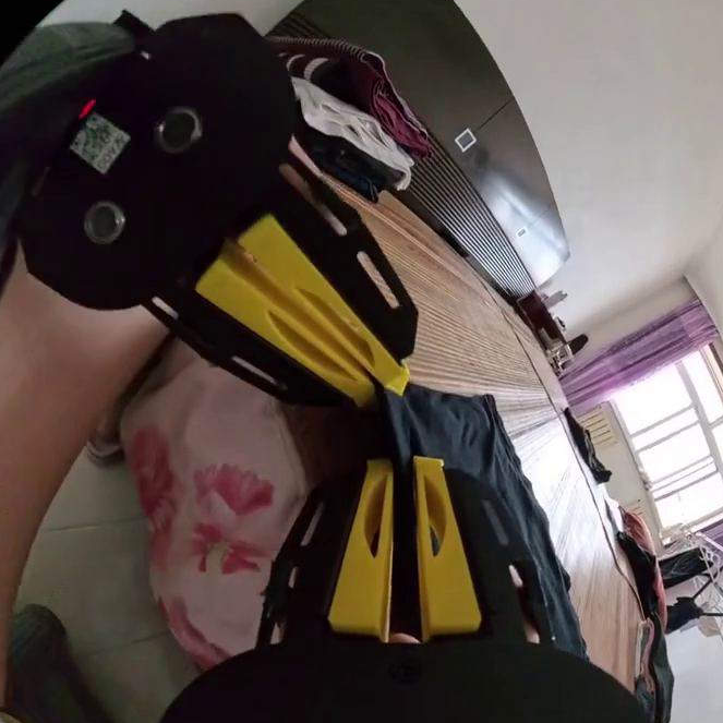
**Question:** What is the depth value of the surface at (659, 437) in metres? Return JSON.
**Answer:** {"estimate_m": 3.89}

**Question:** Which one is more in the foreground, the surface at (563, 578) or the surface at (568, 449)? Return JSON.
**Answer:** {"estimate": "surface at (563, 578)"}

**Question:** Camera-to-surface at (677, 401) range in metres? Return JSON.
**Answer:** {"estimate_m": 3.77}

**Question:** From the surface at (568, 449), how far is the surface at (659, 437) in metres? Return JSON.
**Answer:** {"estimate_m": 5.12}

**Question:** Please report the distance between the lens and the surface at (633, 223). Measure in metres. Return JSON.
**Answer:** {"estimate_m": 2.52}

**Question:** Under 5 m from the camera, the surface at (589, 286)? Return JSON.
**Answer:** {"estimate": true}

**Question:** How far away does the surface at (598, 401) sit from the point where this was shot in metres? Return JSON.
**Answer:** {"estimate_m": 4.63}

